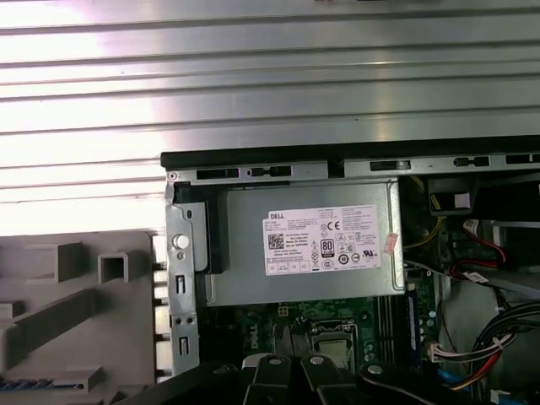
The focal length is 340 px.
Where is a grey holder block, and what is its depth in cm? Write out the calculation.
Location: (68, 267)
Opposite edges: (54, 244), (56, 282)
Size in pixels = sqrt((56 - 54)^2 + (282 - 244)^2) = 38 px
Actual size: about 3.8 cm
Depth = focal length * actual size / size in pixels = 340 * 3.8 / 38 = 34.0 cm
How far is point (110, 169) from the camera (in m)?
0.378
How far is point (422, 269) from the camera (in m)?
0.365
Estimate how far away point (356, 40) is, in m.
0.391
